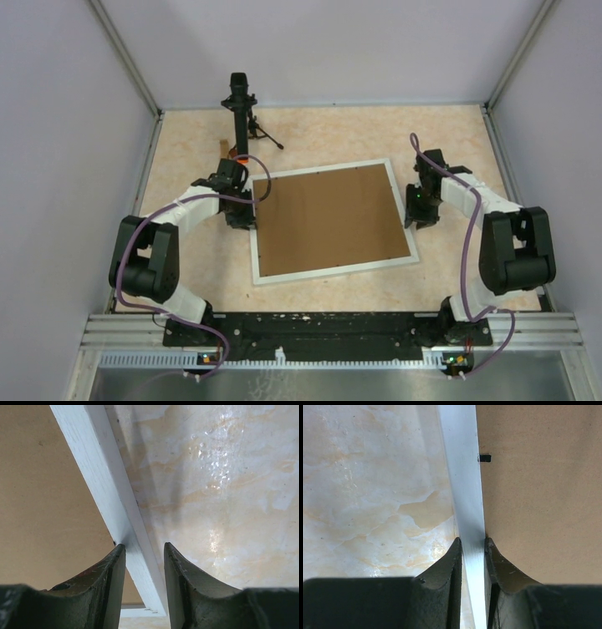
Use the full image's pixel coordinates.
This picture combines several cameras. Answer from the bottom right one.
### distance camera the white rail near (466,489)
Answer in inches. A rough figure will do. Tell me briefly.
5 in from the camera.

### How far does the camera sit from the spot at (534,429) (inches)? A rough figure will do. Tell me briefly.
Estimated at 5 in.

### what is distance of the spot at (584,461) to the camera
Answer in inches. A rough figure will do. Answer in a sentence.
Its depth is about 5 in.

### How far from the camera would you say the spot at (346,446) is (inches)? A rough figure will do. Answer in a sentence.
The depth is 5 in.

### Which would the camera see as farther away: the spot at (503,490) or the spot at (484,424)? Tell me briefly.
The spot at (503,490), by depth.

